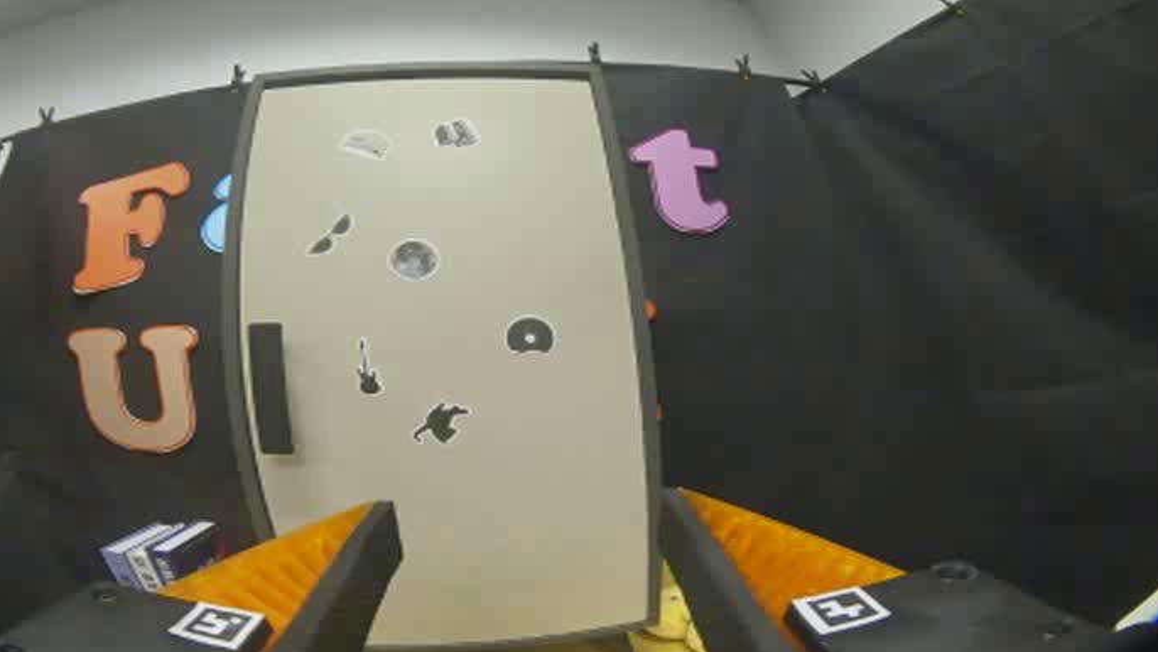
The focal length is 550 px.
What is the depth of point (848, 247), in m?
1.12
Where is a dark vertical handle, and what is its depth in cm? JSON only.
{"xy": [269, 387], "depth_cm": 46.8}
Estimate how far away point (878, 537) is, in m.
0.97
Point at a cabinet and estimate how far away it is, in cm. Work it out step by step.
Position in the image: (446, 364)
Endpoints: (244, 369), (647, 344)
Apparent size = sqrt((647 - 244)**2 + (369 - 344)**2) = 404 px
True size ~ 38.8 cm
Distance from the camera = focal length * true size / apparent size = 550 * 38.8 / 404 = 52.8 cm
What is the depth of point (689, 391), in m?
1.06
